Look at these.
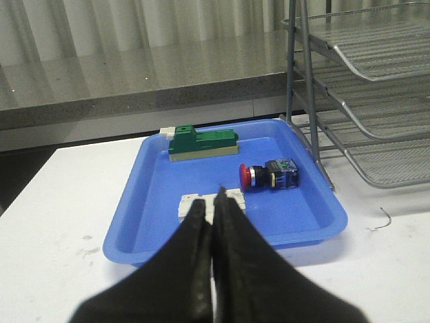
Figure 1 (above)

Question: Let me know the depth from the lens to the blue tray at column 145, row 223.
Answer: 42.2 cm

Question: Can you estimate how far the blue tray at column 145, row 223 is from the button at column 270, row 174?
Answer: 17.6 cm

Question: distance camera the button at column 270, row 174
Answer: 44.1 cm

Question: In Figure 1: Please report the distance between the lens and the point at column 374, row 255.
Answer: 33.2 cm

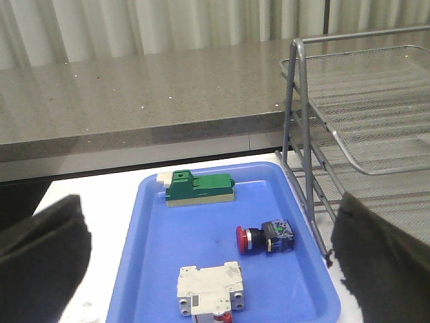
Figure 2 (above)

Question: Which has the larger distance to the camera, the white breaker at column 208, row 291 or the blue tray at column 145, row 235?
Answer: the blue tray

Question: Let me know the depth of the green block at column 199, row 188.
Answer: 56.1 cm

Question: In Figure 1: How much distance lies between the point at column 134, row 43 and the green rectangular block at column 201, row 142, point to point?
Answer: 80.9 cm

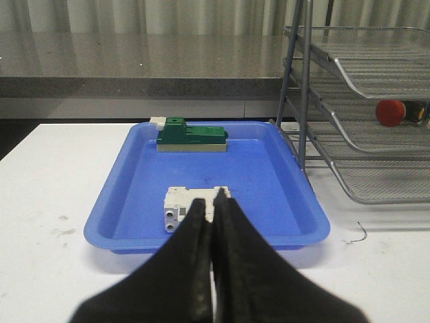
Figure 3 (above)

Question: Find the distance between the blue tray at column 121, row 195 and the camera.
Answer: 43.3 cm

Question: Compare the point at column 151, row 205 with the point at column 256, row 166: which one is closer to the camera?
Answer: the point at column 151, row 205

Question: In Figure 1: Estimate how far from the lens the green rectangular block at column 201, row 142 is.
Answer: 55.9 cm

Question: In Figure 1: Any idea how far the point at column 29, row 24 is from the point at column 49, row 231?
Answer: 99.0 cm

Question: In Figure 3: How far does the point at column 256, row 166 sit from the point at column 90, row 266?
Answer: 28.1 cm

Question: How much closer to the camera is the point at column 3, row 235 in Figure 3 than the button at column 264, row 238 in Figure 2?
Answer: 8.0 cm

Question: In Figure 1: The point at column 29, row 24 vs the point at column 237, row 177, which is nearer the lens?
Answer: the point at column 237, row 177

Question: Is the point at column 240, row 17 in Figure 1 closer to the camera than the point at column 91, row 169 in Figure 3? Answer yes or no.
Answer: no

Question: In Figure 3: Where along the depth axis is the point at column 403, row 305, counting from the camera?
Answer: 30.1 cm

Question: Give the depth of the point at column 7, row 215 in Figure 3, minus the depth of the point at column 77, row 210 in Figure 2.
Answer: 32.2 cm

